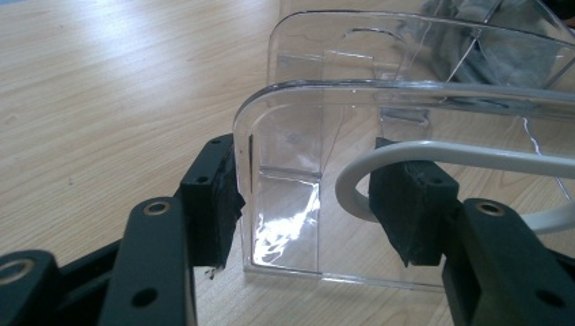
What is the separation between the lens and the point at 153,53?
1.001 ft

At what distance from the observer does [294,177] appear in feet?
0.738

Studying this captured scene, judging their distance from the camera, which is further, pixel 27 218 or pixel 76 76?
pixel 76 76

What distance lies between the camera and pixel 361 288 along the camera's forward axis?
0.594ft

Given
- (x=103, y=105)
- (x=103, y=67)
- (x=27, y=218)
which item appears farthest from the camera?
(x=103, y=67)

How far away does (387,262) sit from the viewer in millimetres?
192

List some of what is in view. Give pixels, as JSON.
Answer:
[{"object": "white cable", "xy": [435, 152]}]

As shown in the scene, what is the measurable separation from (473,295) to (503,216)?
0.065ft

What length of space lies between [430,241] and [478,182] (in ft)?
0.637

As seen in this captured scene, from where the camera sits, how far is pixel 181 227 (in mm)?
68

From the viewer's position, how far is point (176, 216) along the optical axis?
0.072m

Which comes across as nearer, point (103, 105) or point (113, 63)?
point (103, 105)

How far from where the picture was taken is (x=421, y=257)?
0.273 ft

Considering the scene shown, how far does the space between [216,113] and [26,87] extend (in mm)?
171

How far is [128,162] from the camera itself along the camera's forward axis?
222mm

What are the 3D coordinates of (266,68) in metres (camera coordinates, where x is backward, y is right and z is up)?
(-0.305, -0.022, 0.098)

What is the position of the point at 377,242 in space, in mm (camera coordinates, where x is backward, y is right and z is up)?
(-200, 61, -54)

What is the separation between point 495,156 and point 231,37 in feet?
1.028
